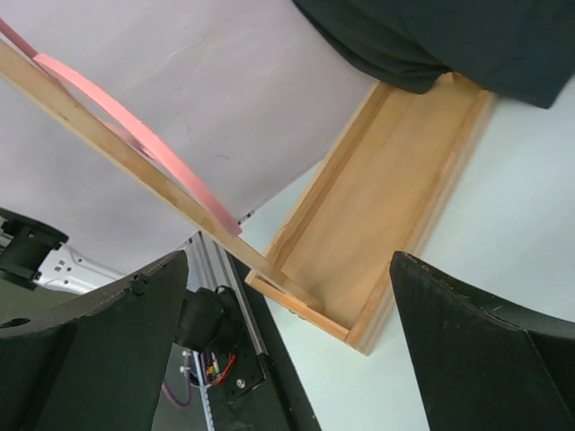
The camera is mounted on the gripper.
### At which pixel can you see the shallow wooden tray, and how far away, in m?
(x=386, y=215), 0.596 metres

### Camera-wise, the surface at (x=431, y=378) or the surface at (x=265, y=36), which is closer?
surface at (x=431, y=378)

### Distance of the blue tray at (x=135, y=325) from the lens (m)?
No blue tray in this image.

